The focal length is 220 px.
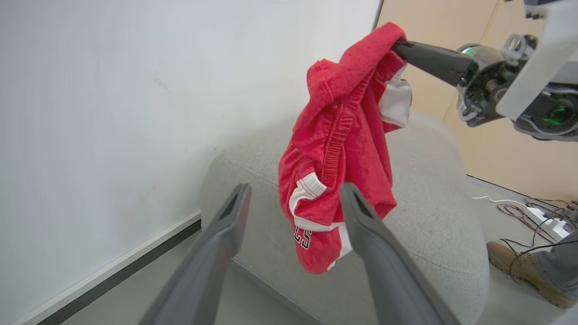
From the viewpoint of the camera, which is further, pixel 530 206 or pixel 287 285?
pixel 530 206

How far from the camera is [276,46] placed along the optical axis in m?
0.691

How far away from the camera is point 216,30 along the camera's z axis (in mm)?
493

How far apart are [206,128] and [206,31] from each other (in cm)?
22.5

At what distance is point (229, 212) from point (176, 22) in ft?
1.596

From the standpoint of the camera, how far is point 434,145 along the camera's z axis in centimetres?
65.7

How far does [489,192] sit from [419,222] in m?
1.346

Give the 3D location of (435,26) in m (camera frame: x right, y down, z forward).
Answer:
(0.729, -0.731, 1.064)

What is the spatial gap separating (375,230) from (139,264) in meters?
0.654

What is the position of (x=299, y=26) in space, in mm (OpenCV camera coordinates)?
(36, -504, 753)

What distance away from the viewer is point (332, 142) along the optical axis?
20.2 centimetres

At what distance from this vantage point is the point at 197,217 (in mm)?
670

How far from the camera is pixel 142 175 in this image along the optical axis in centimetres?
47.4

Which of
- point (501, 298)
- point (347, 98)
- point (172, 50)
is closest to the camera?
point (347, 98)

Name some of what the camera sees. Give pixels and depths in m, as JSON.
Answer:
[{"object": "seat", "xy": [433, 216], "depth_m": 0.370}]

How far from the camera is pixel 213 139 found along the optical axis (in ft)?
2.027

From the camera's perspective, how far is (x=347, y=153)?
21.9cm

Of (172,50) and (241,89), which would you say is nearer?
(172,50)
